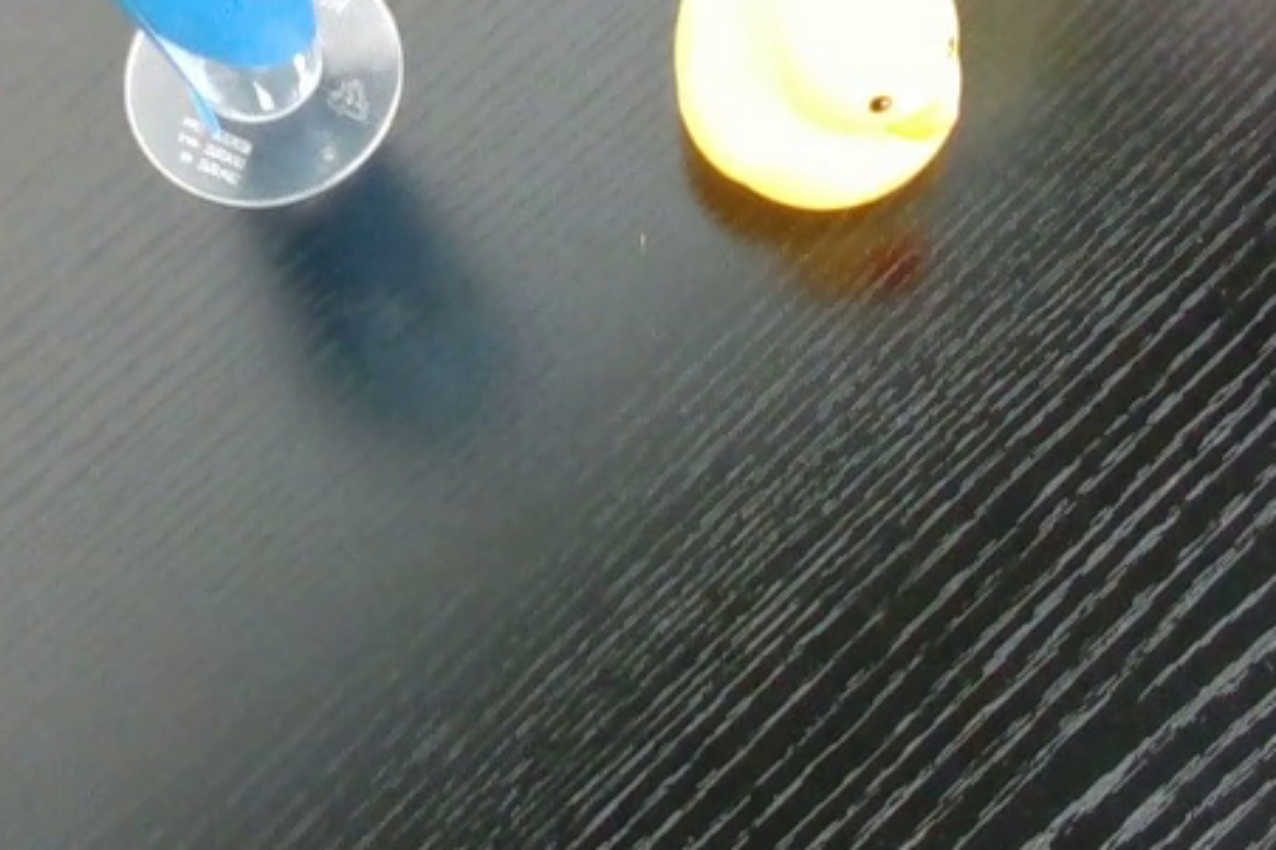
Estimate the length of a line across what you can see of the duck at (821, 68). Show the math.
Physical size ≈ 5.1 cm
Opposite edges: (676, 41), (959, 95)
Size in pixels = √((959 − 676)² + (95 − 41)²) = 288 px
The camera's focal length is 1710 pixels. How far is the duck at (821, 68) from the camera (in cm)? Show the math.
Depth = focal length × physical size / size in pixels = 1710 × 5.1 / 288 = 30.3 cm
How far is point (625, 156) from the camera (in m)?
0.321
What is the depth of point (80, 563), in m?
0.305
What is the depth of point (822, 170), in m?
0.299
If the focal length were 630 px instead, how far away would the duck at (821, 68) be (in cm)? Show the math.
Depth = focal length × physical size / size in pixels = 630 × 5.1 / 288 = 11.2 cm
